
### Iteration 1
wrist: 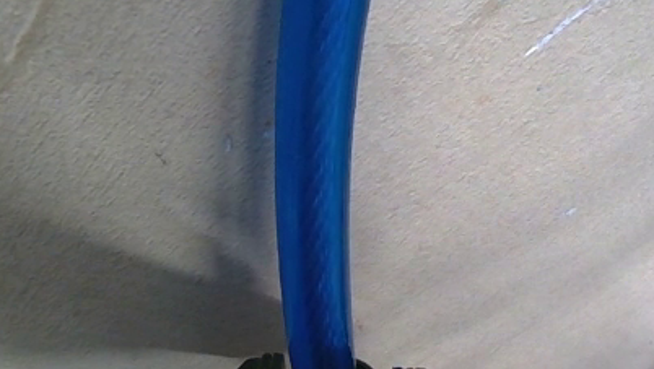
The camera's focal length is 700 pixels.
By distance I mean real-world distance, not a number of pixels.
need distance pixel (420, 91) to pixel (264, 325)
About 0.060 m.
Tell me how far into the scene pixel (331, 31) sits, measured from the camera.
Somewhere near 0.103 m.
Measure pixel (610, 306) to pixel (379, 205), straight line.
Roughly 0.118 m.

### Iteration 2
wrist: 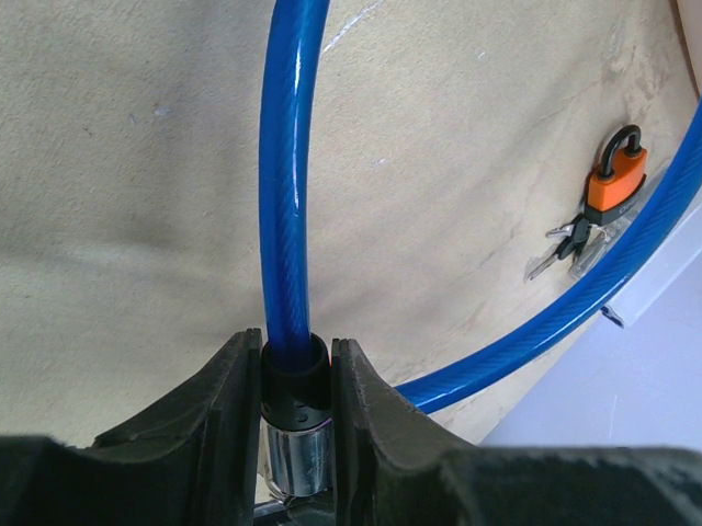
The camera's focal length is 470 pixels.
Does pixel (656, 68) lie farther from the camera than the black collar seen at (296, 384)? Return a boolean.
True
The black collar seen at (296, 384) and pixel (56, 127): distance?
That's roughly 0.090 m.

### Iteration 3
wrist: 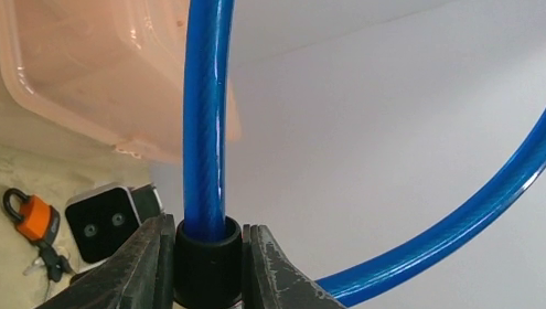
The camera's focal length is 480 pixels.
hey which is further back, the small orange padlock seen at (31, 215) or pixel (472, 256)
I think pixel (472, 256).
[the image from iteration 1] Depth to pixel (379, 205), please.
It's about 0.144 m away.
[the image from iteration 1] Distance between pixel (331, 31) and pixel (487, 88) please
About 0.047 m, straight-line.
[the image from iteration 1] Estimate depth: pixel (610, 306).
I'd say 0.221 m.
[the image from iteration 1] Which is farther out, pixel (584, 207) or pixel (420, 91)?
pixel (584, 207)
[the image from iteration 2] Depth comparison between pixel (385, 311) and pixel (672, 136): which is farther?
It would be pixel (672, 136).
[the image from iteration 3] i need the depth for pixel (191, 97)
The depth is 0.119 m.
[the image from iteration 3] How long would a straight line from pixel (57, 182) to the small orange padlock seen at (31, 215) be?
Estimated: 0.101 m.
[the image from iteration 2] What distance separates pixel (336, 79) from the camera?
0.153 m or so.
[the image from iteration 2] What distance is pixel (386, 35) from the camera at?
0.155 m or so.
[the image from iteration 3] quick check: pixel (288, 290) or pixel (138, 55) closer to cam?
Pixel (288, 290) sits closer.
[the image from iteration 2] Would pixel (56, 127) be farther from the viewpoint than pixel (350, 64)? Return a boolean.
False
